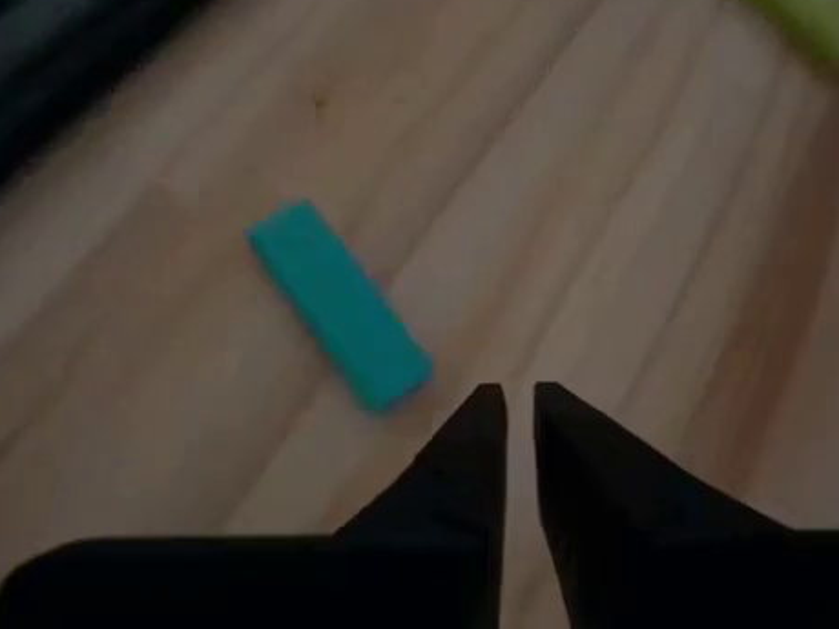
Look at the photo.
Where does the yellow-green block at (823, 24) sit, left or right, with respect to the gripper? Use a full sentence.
Compared with the jaws, the yellow-green block at (823, 24) is off to the right.

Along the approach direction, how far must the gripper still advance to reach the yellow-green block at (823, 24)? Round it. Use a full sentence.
To be level with the yellow-green block at (823, 24), the gripper must still advance 21 centimeters.

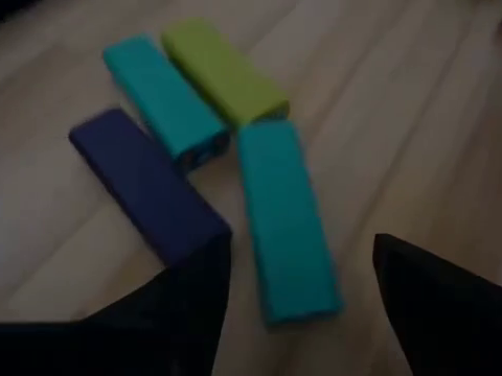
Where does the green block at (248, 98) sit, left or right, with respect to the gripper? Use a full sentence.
Compared with the jaws, the green block at (248, 98) is off to the left.

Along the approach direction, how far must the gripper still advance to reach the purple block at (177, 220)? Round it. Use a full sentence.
To be level with the purple block at (177, 220), the gripper must still advance 1 centimeter.

